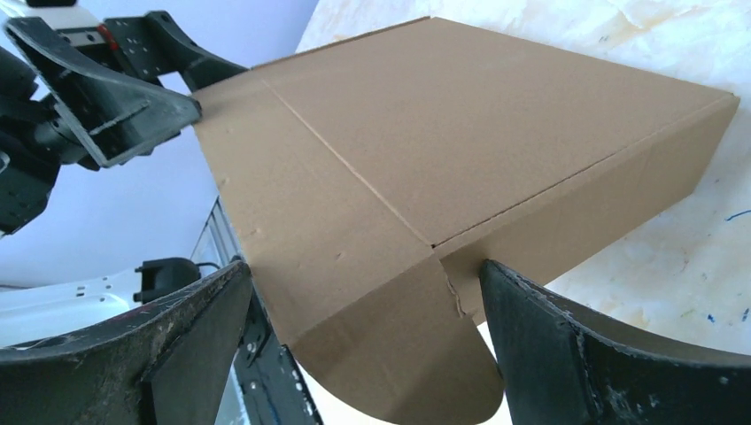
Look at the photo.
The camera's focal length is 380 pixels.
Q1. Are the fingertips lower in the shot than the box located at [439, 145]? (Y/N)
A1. Y

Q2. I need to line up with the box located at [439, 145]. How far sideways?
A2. 3.5 centimeters to the right

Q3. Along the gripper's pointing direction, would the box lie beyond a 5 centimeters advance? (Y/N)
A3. Y

